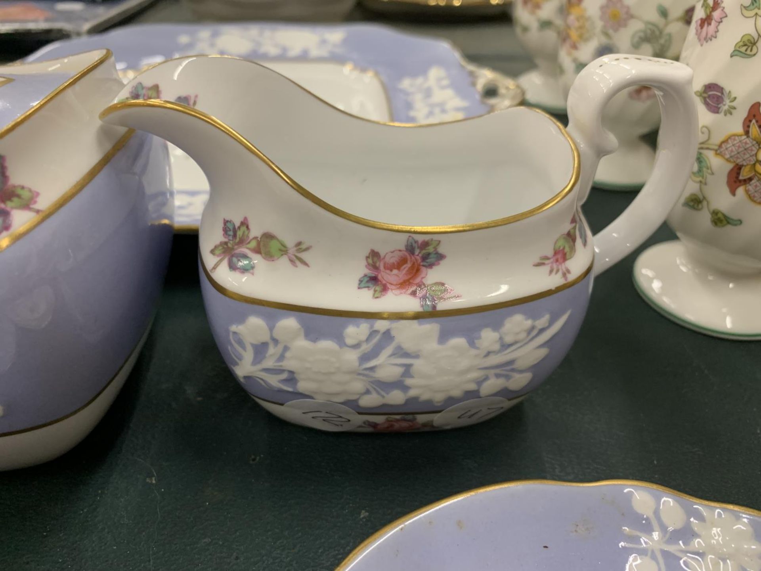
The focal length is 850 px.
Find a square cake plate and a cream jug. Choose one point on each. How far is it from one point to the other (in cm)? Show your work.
Square cake plate: at (320, 68), depth ≈ 36.3 cm
Cream jug: at (402, 238), depth ≈ 17.7 cm
Gap across the image ≈ 8.8 cm
Depth gap = 36.3 − 17.7 = 18.6 cm
Total distance = √(gap across the image² + depth gap²) = √(8.8² + 18.6²) = 20.6 cm
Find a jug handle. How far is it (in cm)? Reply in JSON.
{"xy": [606, 144], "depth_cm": 19.3}
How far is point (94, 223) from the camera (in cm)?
17.9
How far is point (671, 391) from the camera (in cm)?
23.1
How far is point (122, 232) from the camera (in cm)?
18.8
